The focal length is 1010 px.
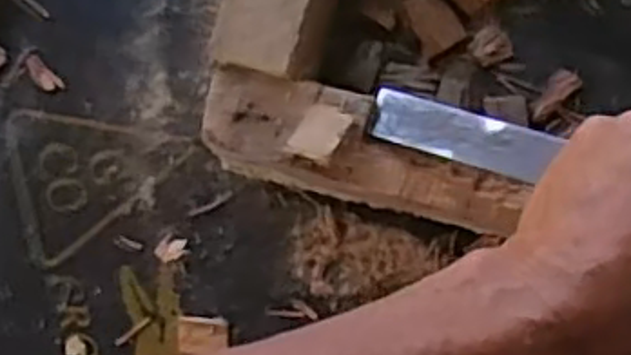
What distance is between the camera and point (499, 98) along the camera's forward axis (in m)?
0.48

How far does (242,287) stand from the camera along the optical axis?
0.49m

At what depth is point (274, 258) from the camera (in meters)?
0.49

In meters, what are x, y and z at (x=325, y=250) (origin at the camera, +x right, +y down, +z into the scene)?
(0.005, 0.035, 0.492)

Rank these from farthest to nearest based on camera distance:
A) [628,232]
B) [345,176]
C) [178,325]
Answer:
[178,325] > [345,176] > [628,232]

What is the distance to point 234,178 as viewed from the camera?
19.91 inches

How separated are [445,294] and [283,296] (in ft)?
0.50

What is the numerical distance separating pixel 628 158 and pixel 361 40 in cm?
18.1

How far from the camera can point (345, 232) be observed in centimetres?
49.2

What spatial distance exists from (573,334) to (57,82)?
0.994ft

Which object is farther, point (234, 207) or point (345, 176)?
point (234, 207)

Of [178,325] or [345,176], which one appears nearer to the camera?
[345,176]

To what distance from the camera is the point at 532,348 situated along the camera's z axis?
0.34 meters

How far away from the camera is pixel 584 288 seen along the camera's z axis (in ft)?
1.11

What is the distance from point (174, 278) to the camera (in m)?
0.50

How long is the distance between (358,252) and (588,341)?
0.17 metres

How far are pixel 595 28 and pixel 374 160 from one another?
5.26 inches

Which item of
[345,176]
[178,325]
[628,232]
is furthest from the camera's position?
[178,325]

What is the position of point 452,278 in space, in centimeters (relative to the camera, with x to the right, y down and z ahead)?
(4.9, 3.6, 35.7)

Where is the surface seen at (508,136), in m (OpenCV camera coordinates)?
(0.080, -0.017, 0.414)

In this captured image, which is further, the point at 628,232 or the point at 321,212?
the point at 321,212

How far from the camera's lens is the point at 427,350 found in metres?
0.33

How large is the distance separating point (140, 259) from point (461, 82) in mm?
177
